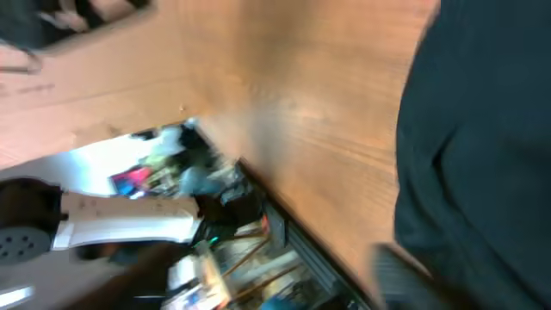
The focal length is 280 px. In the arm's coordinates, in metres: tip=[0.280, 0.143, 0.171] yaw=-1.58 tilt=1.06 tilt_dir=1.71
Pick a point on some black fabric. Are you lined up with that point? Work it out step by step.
Black fabric: pixel (473, 136)
Where the gripper would land if lowered straight down: (517, 140)
Offset right in the picture ≈ -0.021 m
Offset up in the picture ≈ -0.006 m
Picture right, in the arm's axes = (cos(yaw), sin(yaw)) = (cos(-1.58), sin(-1.58)) = (-0.009, -1.000)
Picture up, in the arm's axes = (-sin(yaw), cos(yaw)) = (1.000, -0.009)
Move = offset right × picture right + offset up × picture up = -0.021 × (-0.009, -1.000) + (-0.006) × (1.000, -0.009) = (-0.006, 0.021) m
New position = tip + move = (0.280, 0.143) + (-0.006, 0.021) = (0.274, 0.164) m
Length of the move = √((-0.006)² + 0.021²) = 0.022 m
Lined up (within 0.02 m)? 0.022 ≥ 0.02, so no
